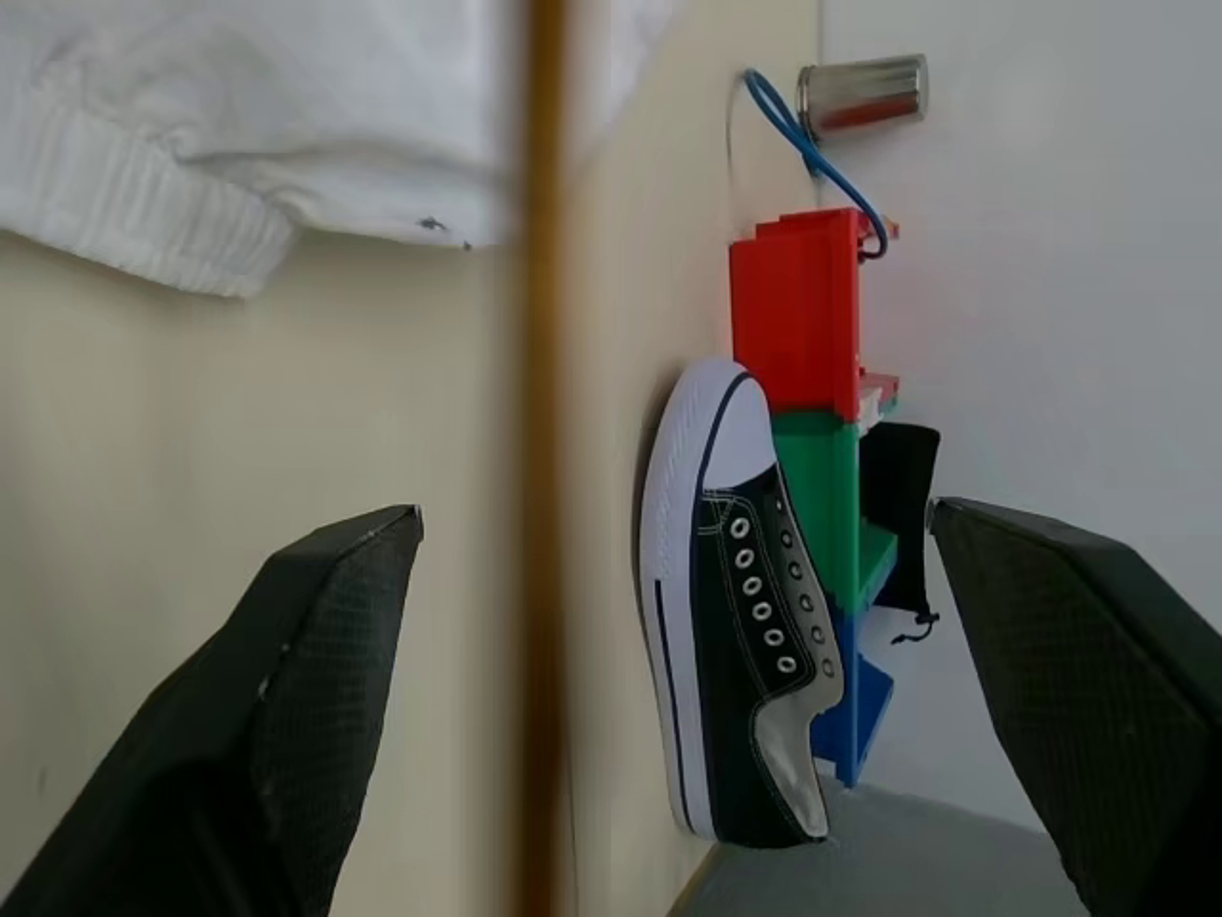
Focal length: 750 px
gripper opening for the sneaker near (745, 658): 0.095 meters.
